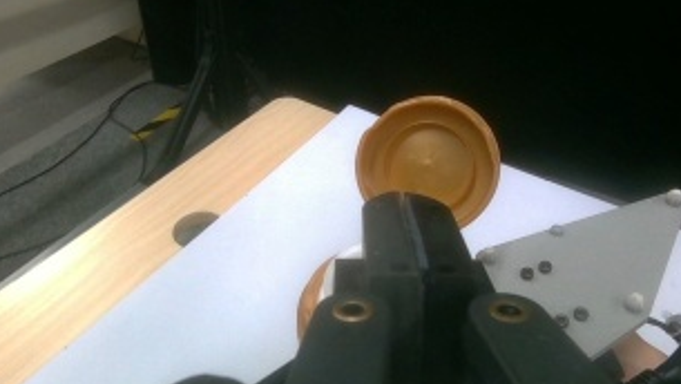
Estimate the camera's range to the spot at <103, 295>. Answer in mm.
412 millimeters.
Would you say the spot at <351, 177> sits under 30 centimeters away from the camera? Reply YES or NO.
NO.
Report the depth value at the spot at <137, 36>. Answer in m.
2.069 meters.
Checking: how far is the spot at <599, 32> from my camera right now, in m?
0.783 meters.
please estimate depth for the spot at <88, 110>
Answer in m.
1.735 meters.
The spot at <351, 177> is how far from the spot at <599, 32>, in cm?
55.1 centimeters.
